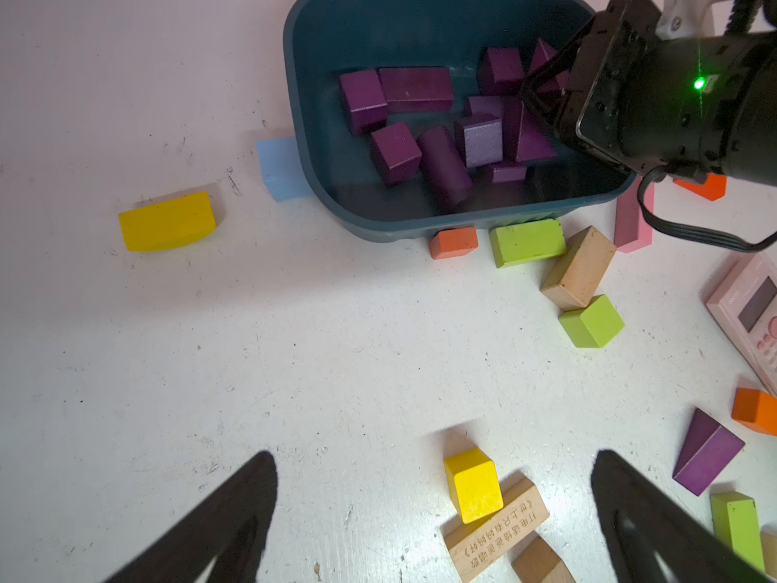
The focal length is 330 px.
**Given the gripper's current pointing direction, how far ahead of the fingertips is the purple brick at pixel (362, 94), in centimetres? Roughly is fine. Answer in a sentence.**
Along the gripper's pointing direction, the purple brick at pixel (362, 94) lies ahead of the fingertips by 21 cm.

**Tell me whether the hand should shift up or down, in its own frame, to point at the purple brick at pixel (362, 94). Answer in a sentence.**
To aim directly at the purple brick at pixel (362, 94), the end effector must shift, in its own frame, up.

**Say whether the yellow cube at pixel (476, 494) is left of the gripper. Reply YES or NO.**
NO

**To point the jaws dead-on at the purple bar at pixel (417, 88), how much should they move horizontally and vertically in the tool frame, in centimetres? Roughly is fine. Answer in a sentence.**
To line the gripper up with the purple bar at pixel (417, 88) in its own frame, it should move 1 cm left and 10 cm up.

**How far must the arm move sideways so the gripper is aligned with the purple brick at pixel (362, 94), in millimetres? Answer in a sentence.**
The sideways correction needed to align the end effector with the purple brick at pixel (362, 94) is 52 mm left.

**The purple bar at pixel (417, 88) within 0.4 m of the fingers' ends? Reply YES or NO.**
YES

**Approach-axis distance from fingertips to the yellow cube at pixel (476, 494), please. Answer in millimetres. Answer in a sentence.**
Counting only the direction the gripper points, the yellow cube at pixel (476, 494) is ahead of the jaw tips by 70 mm.

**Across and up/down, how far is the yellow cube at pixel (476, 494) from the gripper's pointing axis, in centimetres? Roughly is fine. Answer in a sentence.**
The sideways and vertical offset from the gripper's axis to the yellow cube at pixel (476, 494) is 3 cm right and 12 cm down.

